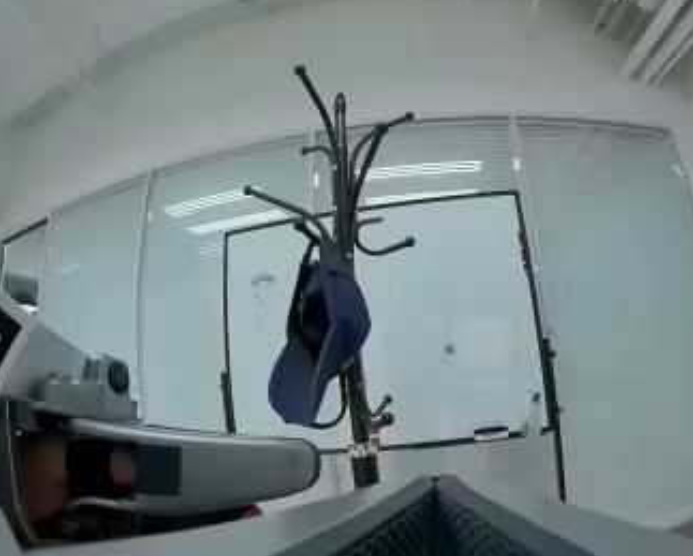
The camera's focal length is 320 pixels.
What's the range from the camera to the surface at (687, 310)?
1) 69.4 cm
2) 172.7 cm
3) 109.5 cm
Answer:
3
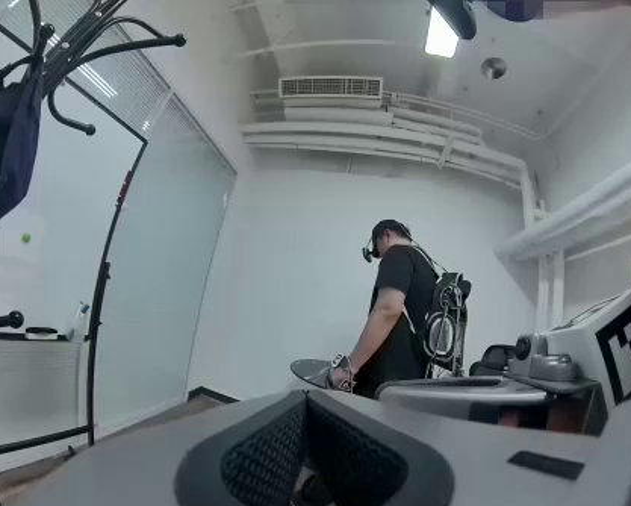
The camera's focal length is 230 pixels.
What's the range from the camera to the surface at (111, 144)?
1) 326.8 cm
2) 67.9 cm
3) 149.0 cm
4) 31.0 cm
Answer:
2
